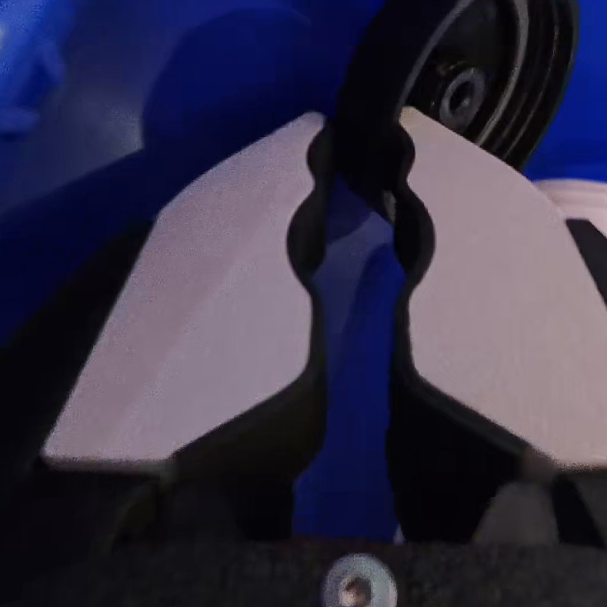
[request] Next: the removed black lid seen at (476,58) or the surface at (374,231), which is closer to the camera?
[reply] the removed black lid seen at (476,58)
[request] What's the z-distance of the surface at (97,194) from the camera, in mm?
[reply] 139 millimeters
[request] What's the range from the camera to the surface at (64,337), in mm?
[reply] 82 millimeters
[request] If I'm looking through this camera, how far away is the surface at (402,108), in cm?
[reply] 11.4 centimeters
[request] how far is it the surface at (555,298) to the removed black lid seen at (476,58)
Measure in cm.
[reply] 7.5 centimeters
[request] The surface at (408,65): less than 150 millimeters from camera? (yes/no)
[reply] yes
